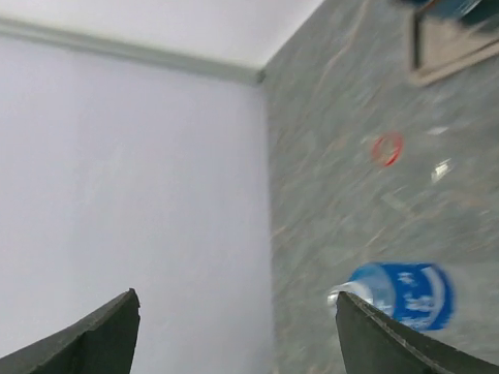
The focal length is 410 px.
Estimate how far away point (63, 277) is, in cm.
77.1
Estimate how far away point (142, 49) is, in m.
0.862
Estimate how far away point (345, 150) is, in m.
0.645
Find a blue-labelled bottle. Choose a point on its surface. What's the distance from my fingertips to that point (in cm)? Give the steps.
Where the fingertips would meet: pixel (237, 298), depth ≈ 14.9 cm
Blue-labelled bottle: pixel (427, 295), depth ≈ 31.9 cm
Ahead = object depth - fingertip depth = 31.9 - 14.9 = 17.0 cm
Right of the fingertips ≈ 14.8 cm
Down from the fingertips ≈ 2.2 cm
Straight-line distance = √(ahead² + right² + down²) = √(17.0² + 14.8² + 2.2²) = 22.6 cm
